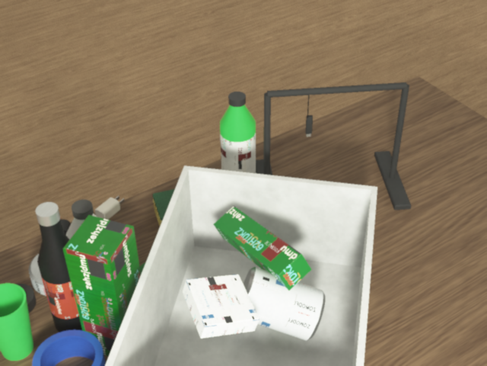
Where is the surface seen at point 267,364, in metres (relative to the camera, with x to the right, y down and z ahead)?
(0.035, 0.262, 1.073)

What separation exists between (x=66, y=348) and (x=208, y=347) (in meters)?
0.21

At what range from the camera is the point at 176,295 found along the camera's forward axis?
1.16 m

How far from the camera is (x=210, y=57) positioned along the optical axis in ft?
10.53

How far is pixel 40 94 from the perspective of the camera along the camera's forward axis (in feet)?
9.85

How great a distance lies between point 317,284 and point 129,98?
1.94m

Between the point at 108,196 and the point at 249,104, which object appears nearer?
the point at 108,196

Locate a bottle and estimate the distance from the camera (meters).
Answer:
(56, 269), 1.030 meters

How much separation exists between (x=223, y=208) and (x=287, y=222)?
10.5 centimetres

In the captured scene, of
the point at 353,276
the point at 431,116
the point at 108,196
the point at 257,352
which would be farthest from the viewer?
the point at 108,196

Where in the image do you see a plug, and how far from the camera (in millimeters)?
[109,208], 1306 millimeters

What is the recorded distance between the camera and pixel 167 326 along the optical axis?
44.31 inches

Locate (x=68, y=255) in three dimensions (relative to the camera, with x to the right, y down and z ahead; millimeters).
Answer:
(-229, 95, 968)

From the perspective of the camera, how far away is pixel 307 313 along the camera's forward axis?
1.01 m

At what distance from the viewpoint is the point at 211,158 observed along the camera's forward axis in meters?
2.67

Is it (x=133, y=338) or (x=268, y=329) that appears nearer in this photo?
(x=133, y=338)

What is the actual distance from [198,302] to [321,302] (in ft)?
0.58

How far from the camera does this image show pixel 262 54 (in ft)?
10.57

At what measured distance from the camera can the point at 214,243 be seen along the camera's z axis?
124.7 cm
